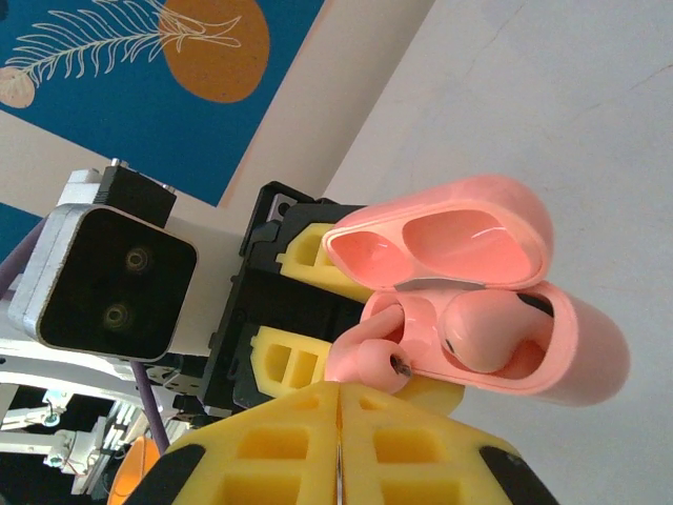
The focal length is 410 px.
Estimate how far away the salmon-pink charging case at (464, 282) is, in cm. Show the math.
Actual size ≈ 4.1 cm
Endpoints: (412, 196), (533, 395)
Size in the image = √((533 − 412)² + (395 − 196)²) = 233 px
Distance = focal length × actual size ÷ size in the image = 410 × 4.1 ÷ 233 = 7.2 cm
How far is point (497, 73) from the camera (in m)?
0.44
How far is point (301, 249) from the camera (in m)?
0.14
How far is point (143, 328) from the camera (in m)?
0.13
